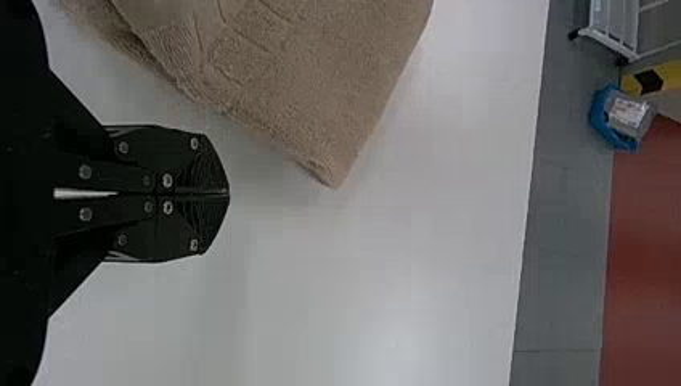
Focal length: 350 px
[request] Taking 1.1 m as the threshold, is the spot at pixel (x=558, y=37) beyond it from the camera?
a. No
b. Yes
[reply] b.
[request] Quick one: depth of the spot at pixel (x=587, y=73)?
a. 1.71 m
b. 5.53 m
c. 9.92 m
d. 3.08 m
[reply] a.
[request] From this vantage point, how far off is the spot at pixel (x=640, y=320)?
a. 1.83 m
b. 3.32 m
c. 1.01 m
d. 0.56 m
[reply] a.
